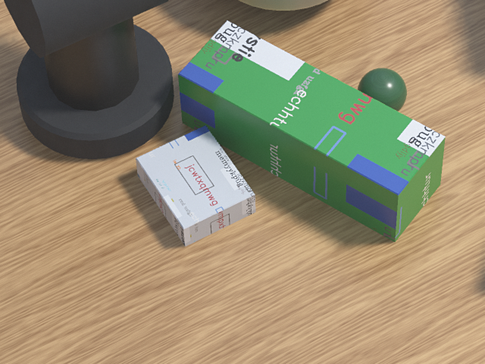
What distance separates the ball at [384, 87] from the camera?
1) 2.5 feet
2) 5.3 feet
2)
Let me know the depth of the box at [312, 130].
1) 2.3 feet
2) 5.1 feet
2)
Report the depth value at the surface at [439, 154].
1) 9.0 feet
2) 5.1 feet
2)
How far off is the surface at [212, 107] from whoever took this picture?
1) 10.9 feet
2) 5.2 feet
2)
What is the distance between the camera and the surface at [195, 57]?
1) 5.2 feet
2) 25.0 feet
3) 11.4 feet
1)
